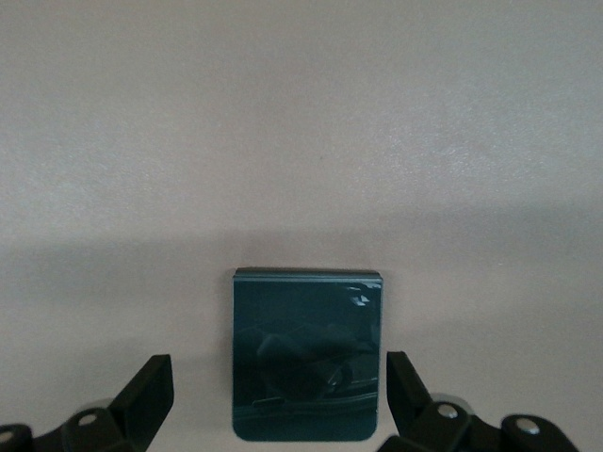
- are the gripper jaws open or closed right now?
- Open
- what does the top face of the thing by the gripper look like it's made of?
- It looks like glossy glass or smooth shiny plastic.
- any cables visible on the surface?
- No, there aren't any cables in view.
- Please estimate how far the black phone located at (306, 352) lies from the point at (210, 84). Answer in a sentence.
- It comes to 5.4 inches.
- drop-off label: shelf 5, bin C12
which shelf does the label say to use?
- The label says shelf 5.
